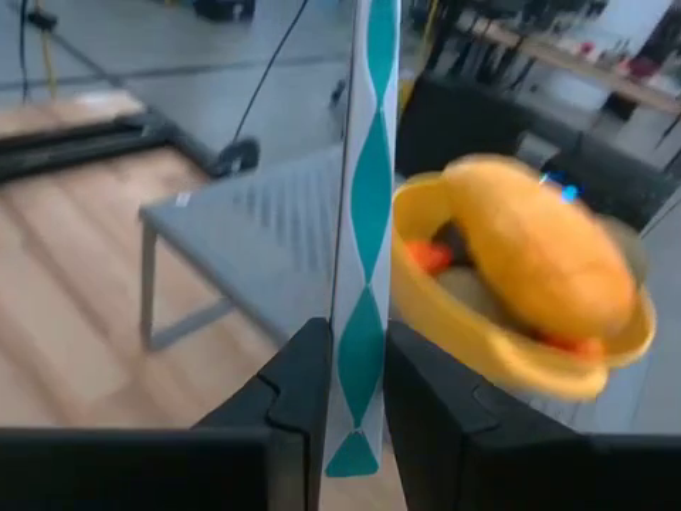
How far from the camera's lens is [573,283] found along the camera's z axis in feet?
0.656

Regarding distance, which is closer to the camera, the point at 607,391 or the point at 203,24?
the point at 607,391

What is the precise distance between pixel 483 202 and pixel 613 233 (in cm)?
7.7

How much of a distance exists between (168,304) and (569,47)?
2906mm

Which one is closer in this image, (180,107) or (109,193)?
(109,193)

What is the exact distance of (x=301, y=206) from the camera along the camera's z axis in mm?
363

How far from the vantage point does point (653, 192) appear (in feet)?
7.174

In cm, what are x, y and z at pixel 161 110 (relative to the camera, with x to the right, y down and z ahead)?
(-104.7, -84.6, 262.5)

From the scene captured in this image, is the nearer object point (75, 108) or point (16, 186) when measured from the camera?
point (16, 186)

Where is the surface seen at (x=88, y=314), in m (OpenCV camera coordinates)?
(-0.232, 0.054, 0.410)

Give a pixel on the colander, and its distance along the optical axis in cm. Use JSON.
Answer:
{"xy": [493, 348], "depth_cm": 18.7}

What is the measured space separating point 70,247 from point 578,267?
46.7 cm

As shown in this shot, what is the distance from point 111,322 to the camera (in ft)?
1.349

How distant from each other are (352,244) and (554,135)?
2.680 meters

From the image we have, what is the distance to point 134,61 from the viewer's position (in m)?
3.042

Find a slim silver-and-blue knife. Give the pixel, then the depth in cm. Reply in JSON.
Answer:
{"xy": [363, 213], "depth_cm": 9.6}

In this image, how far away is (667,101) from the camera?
2.133 m

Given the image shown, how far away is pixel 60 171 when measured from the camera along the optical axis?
1.820 ft

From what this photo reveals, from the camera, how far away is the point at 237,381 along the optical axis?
1.328ft

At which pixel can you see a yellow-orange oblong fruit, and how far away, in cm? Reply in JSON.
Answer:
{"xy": [536, 256], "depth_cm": 20.9}
